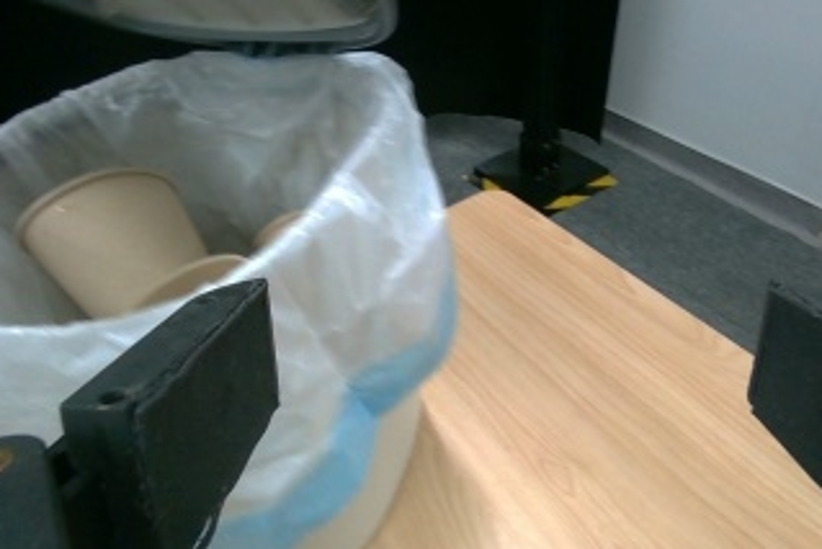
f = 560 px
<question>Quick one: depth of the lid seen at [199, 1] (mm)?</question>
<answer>283 mm.</answer>
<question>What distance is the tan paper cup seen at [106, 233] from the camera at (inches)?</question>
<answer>10.1 in.</answer>
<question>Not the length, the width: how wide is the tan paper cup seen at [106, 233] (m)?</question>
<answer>0.067 m.</answer>
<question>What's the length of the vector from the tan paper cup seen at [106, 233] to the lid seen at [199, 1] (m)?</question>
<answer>0.126 m.</answer>
